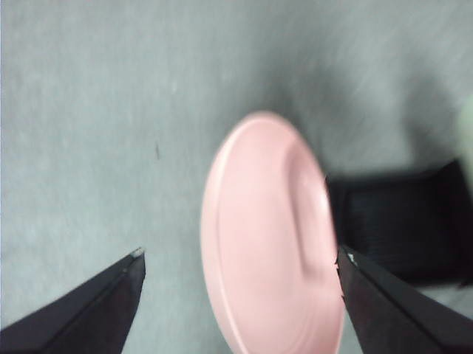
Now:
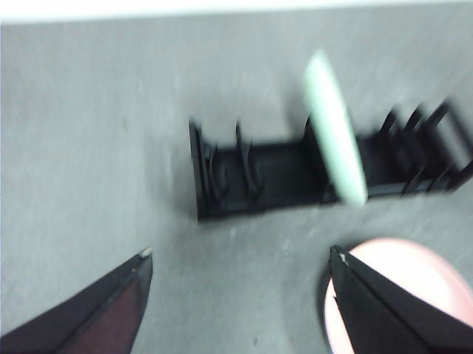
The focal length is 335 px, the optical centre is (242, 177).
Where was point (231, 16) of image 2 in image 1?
out of view
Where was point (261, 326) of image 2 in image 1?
out of view
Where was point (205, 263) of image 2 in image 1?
out of view
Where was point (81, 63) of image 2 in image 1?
[92, 48]
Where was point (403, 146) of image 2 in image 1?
out of view
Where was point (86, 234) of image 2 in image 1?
hidden
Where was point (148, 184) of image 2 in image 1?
[194, 249]
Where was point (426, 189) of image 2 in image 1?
out of view
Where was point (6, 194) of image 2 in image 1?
[28, 264]
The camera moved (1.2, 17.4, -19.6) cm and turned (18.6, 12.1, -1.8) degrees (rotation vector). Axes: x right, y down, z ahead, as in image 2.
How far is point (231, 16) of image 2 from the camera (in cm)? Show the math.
Same point in image 1: out of view, so can't triangulate
Depth by eye ≈ 71.3 cm
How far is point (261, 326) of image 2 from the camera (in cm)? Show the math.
Same point in image 1: out of view, so can't triangulate
Depth by eye ≈ 40.9 cm
